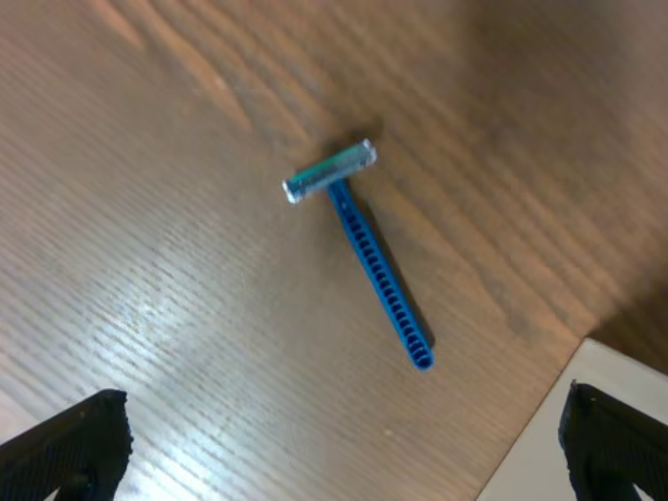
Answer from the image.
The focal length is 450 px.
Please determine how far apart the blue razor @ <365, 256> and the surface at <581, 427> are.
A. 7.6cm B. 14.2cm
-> B
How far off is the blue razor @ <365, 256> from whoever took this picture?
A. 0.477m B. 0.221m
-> B
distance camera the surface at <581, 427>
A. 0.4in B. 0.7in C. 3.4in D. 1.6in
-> C
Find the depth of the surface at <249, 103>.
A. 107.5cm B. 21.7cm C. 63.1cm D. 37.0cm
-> B
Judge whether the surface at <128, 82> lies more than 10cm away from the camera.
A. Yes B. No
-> A
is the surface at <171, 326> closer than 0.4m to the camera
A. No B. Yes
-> B
